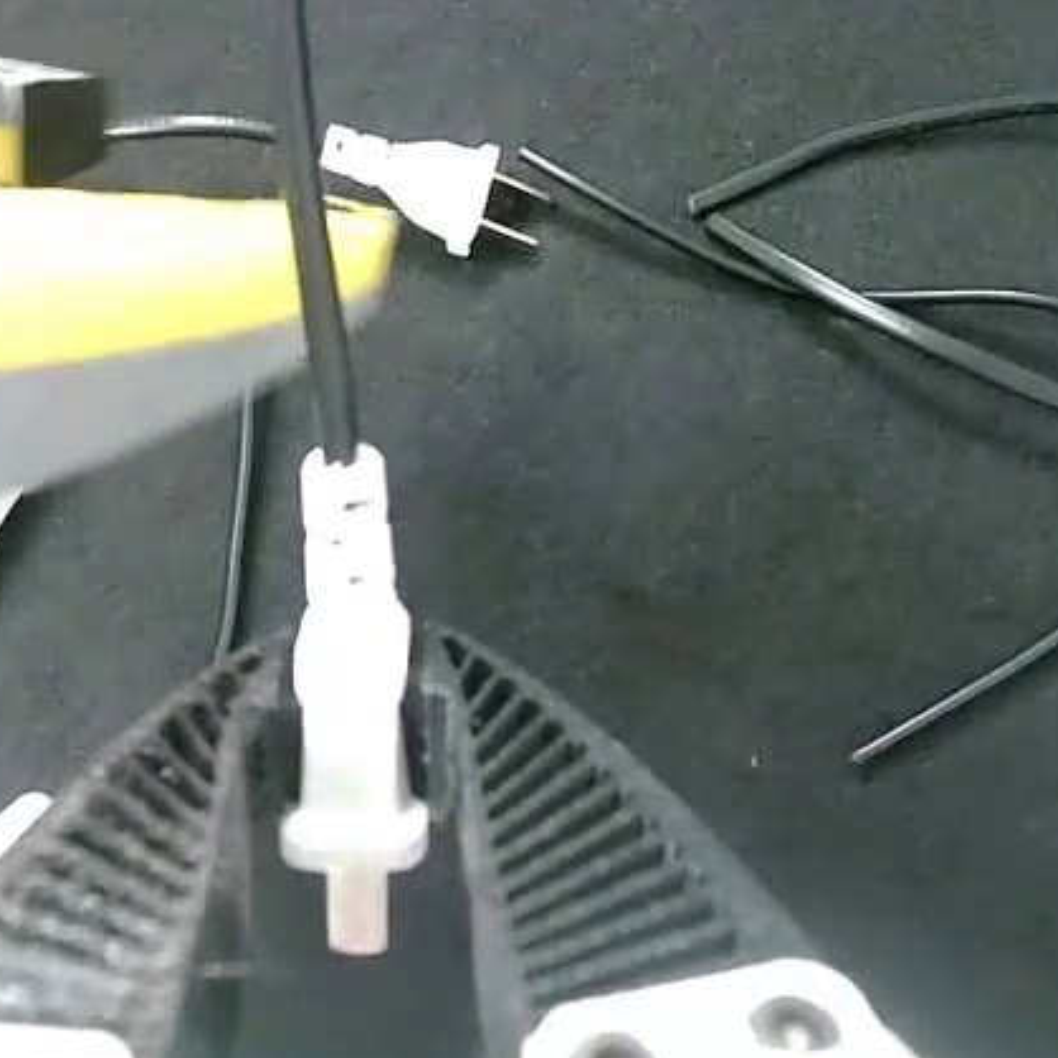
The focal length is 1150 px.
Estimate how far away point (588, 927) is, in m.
0.087
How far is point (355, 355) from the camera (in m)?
0.258
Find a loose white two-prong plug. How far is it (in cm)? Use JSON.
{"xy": [444, 183], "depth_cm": 25.3}
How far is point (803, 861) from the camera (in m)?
0.210
